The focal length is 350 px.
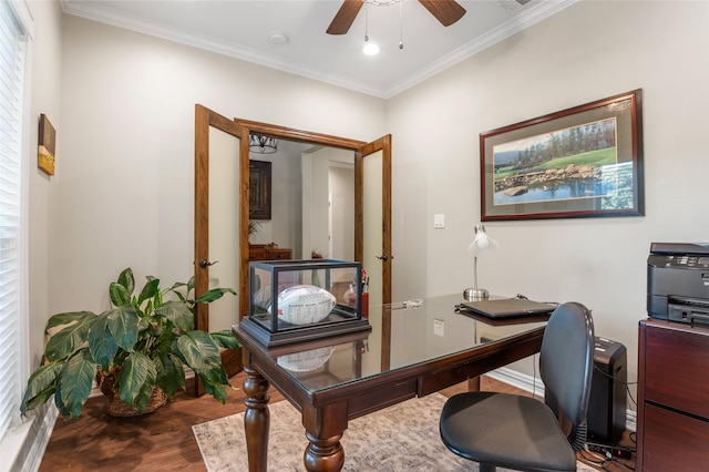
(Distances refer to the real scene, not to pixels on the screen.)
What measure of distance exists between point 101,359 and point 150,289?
639mm

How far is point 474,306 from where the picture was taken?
5.87 ft

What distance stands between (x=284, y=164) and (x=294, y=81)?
246 centimetres

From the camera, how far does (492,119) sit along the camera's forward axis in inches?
112

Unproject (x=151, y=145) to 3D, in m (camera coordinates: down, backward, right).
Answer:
(-0.71, -2.70, -1.59)

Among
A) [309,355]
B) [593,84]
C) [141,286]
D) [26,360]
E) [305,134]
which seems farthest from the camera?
[305,134]

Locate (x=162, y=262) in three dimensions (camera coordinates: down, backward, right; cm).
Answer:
(21, -272, -151)

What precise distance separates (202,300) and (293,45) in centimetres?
226

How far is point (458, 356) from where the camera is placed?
1.13m

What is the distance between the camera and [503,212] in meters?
2.73

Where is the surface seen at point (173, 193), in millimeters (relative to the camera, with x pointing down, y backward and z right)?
(-342, -2770, -1454)

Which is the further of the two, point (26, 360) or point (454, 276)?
point (454, 276)

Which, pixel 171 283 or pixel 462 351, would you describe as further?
pixel 171 283

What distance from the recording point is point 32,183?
5.96 ft

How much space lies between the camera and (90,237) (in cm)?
248

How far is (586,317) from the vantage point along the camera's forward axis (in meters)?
1.08

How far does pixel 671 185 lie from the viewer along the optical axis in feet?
6.23

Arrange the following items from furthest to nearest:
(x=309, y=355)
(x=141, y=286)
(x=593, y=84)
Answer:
(x=141, y=286)
(x=593, y=84)
(x=309, y=355)

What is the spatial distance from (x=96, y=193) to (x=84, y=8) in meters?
1.31

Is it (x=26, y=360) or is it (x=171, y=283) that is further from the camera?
(x=171, y=283)

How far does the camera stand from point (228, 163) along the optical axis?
282cm

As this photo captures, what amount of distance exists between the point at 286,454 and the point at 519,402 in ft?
3.92

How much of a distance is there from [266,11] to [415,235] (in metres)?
2.31
